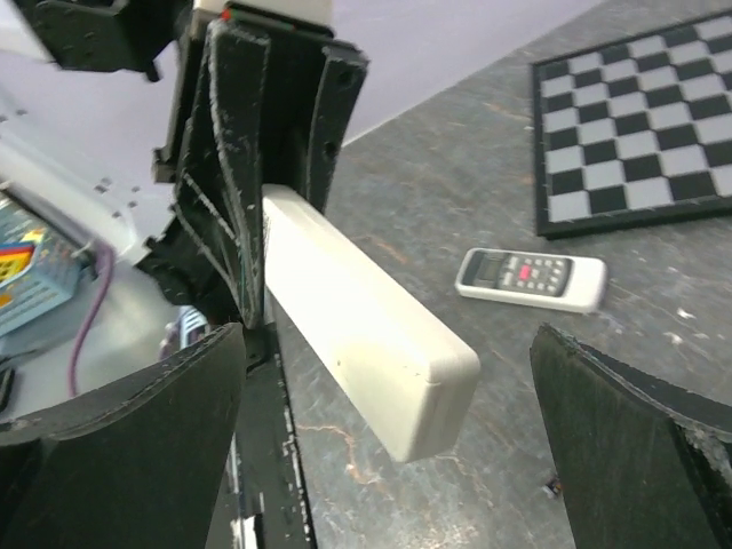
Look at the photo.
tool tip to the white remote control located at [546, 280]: 0.33 m
